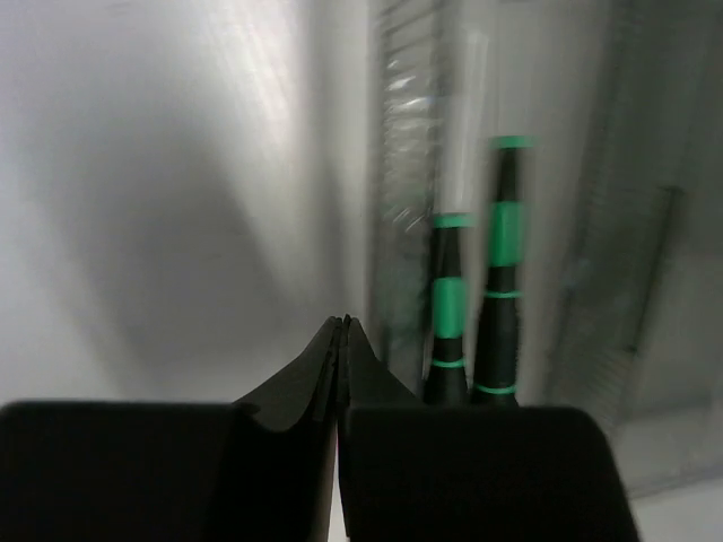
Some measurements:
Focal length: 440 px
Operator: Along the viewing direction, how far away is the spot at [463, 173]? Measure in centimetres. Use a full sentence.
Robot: From the lens, the spot at [463, 173] is about 19.8 centimetres away.
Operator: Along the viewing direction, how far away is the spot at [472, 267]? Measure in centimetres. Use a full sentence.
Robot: The distance between the lens and the spot at [472, 267] is 21.4 centimetres.
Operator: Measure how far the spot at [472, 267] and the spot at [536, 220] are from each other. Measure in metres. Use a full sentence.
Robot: The straight-line distance between the spot at [472, 267] and the spot at [536, 220] is 0.040 metres.
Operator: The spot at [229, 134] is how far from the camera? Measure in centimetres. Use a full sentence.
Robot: Measured from the camera, the spot at [229, 134] is 16.8 centimetres away.
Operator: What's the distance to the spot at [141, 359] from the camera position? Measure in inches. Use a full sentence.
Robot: The z-distance from the camera to the spot at [141, 359] is 7.3 inches.
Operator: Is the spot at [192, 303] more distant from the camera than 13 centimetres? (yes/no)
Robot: Yes
